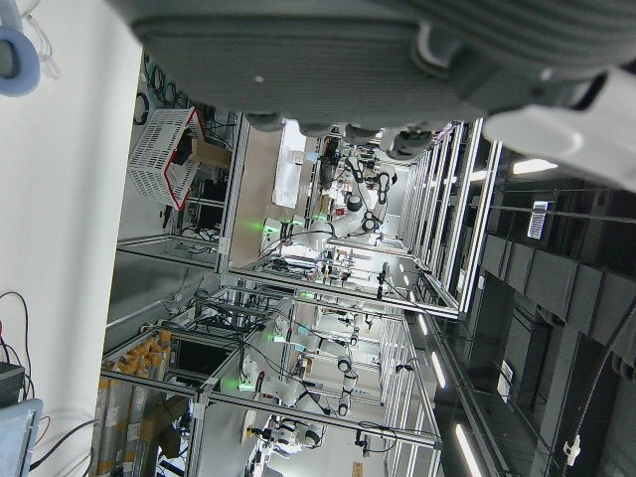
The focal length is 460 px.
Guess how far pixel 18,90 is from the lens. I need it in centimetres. The depth is 74.4 cm.
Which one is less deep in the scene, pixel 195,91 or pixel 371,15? Pixel 371,15 is closer.
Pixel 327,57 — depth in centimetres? 9.2 cm.
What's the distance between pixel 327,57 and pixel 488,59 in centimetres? approx 3.1 cm
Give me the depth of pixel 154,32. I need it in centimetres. Depth: 9.3 cm.
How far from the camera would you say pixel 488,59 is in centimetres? The depth is 8.1 cm.
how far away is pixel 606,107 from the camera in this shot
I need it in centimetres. The camera is 9.2 cm from pixel 606,107.
